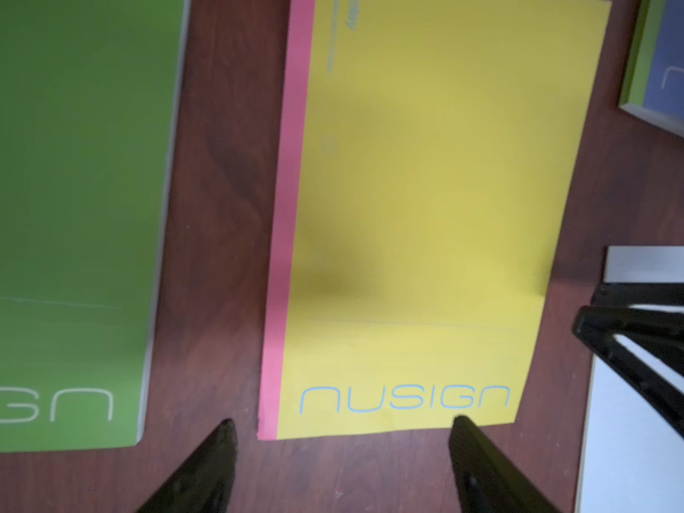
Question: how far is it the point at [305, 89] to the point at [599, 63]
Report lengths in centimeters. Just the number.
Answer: 16.9

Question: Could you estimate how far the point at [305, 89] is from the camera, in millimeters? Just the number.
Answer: 127

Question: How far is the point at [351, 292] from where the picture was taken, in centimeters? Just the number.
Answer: 14.3

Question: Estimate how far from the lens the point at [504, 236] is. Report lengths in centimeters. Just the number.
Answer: 15.8

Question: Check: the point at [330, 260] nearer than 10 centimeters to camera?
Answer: No

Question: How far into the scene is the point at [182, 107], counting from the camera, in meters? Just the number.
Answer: 0.118

